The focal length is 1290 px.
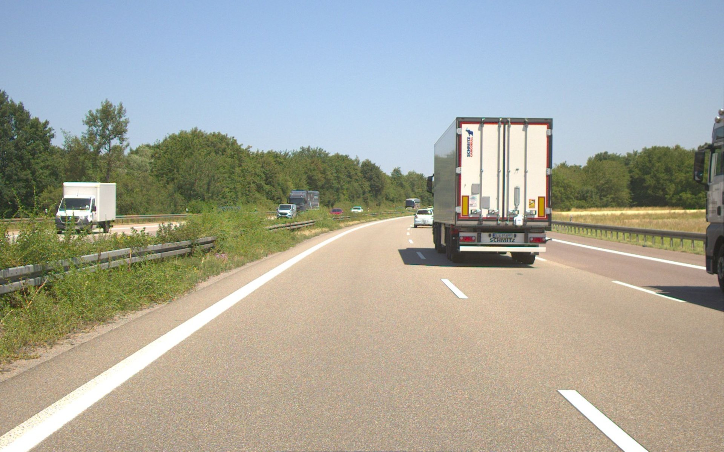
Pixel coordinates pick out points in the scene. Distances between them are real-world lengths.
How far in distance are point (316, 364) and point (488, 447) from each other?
4496 millimetres

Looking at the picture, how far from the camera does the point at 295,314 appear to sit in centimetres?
1847

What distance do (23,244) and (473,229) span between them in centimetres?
1935

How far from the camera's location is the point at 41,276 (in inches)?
693

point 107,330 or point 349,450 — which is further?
point 107,330

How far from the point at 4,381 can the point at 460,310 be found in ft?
30.1

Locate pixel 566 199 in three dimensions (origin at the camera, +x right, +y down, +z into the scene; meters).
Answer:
(5.33, -0.57, 33.32)

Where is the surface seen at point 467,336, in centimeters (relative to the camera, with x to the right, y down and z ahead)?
(129, 137, 1543)

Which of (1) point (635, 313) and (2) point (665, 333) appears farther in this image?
(1) point (635, 313)

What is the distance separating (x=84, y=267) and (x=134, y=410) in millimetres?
9283

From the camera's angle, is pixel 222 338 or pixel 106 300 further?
pixel 106 300

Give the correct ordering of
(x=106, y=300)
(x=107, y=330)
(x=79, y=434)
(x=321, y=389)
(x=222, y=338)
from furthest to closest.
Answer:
1. (x=106, y=300)
2. (x=107, y=330)
3. (x=222, y=338)
4. (x=321, y=389)
5. (x=79, y=434)

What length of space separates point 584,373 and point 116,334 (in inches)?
230

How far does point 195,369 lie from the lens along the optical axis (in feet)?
40.1

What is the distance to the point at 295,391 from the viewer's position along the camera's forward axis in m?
10.8

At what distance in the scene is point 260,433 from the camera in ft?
28.5

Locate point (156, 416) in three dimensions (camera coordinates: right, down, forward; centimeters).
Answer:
(-147, 141, 938)

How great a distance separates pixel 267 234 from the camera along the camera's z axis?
46.1 meters

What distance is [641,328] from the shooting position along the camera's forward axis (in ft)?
55.6

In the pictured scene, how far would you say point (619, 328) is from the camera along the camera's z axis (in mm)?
16788

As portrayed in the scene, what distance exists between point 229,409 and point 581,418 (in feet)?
8.66

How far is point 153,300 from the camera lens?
1995 centimetres

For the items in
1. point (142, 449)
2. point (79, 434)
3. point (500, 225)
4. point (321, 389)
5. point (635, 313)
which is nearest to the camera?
point (142, 449)
